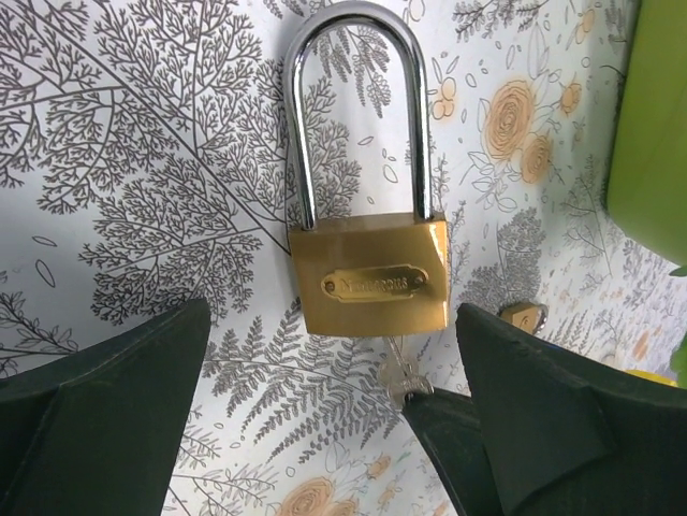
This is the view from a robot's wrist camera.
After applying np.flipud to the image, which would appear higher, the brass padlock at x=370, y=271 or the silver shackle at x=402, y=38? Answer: The brass padlock.
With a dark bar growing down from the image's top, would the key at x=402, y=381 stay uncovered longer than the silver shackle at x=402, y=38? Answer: Yes.
